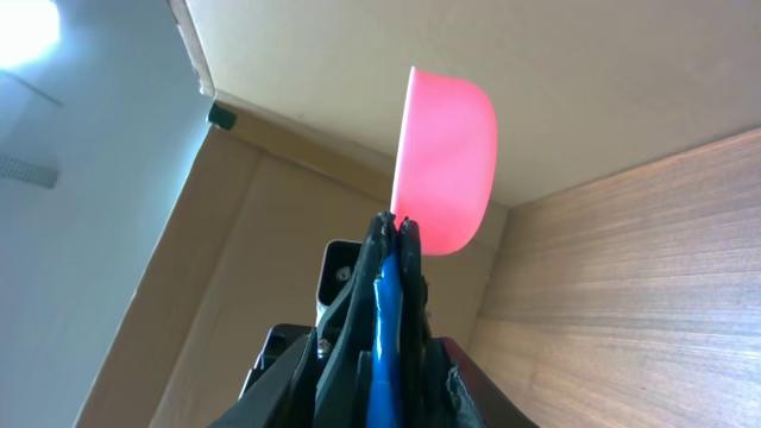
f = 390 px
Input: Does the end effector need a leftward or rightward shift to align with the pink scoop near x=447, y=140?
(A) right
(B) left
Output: (A)
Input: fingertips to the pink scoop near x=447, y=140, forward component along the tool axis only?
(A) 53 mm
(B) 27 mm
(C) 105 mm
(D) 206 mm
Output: (A)
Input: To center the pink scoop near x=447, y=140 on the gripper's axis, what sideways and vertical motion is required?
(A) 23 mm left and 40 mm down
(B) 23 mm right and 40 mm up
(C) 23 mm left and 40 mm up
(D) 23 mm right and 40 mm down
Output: (B)
